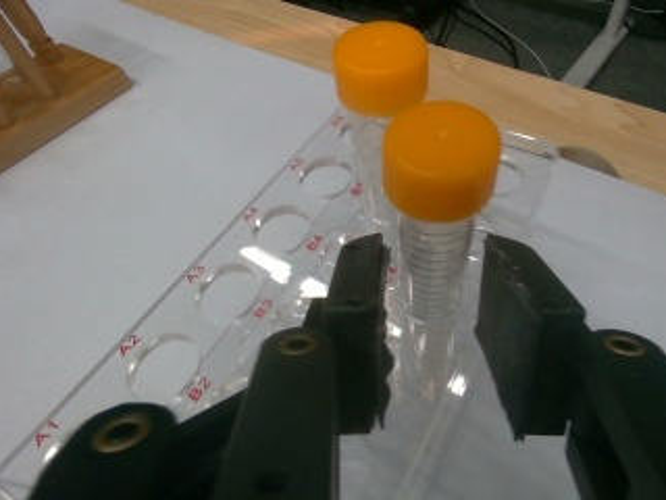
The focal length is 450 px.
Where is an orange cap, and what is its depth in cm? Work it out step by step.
Location: (442, 142)
Endpoints: (442, 103), (442, 221)
Apparent span = 221 - 103 = 118 px
Physical span ~ 1.9 cm
Depth = focal length * physical span / apparent span = 450 * 1.9 / 118 = 7.2 cm
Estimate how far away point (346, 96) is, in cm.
9.8
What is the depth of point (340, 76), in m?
0.097
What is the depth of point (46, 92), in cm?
27.0
